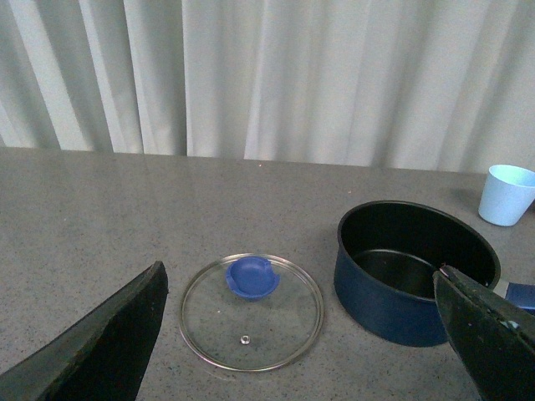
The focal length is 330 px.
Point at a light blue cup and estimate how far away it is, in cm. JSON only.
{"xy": [507, 195], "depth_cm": 51.7}
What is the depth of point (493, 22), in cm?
57.7
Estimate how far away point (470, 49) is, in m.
0.590
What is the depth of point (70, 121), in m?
0.720
